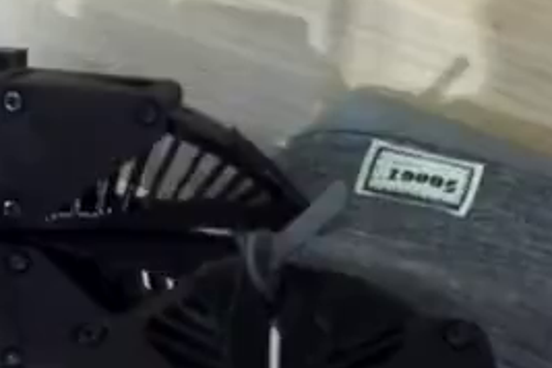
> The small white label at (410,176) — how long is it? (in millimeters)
Maybe 36 millimeters.
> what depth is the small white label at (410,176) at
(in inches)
Roughly 9.4 inches.
